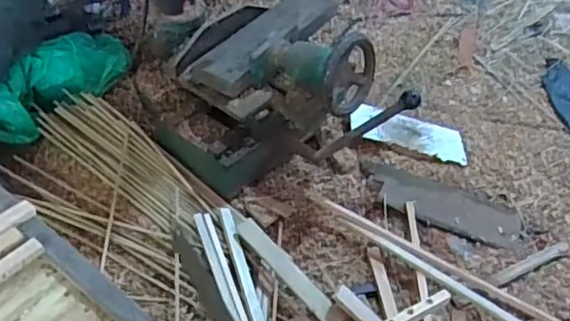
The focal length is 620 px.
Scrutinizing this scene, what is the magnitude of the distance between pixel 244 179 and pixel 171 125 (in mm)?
140

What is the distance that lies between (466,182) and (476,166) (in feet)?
0.169

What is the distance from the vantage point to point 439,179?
1074 mm

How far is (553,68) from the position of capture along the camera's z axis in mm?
1305

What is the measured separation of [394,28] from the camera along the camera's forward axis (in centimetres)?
138.8

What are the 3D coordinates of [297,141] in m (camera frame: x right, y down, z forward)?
(0.020, -0.029, 0.960)

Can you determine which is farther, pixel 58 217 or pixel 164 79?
pixel 164 79

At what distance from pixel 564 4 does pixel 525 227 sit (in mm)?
765

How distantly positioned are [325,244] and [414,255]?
13.7 cm

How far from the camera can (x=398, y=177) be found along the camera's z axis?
1.051 metres

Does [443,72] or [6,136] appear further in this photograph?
[443,72]

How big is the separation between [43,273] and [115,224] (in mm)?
413

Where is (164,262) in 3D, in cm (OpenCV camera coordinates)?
(-17.4, 14.7, 88.5)

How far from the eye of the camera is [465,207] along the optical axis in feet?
3.371

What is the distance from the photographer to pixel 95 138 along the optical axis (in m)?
0.989

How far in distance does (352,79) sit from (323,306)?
323 mm

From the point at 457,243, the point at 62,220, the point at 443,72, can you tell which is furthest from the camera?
the point at 443,72

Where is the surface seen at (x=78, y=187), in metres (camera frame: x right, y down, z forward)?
(-0.320, 0.041, 0.957)

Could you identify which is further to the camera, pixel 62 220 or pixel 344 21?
pixel 344 21

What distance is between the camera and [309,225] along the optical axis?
3.193 ft

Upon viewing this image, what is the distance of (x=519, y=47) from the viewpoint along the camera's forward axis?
1.399m

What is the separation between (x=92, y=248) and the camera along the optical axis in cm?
89.3

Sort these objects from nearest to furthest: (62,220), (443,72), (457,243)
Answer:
(62,220) < (457,243) < (443,72)
